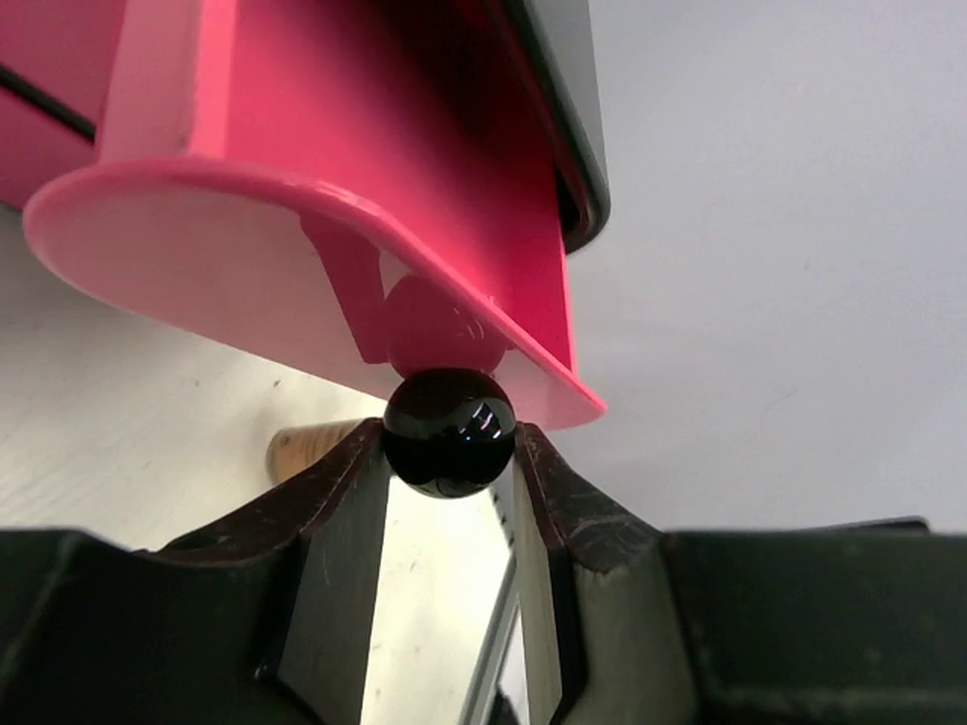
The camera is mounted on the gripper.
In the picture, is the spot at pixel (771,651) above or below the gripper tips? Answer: Below
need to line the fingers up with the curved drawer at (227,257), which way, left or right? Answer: Left
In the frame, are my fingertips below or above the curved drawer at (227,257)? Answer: Below
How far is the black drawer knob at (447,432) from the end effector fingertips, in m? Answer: 0.024 m
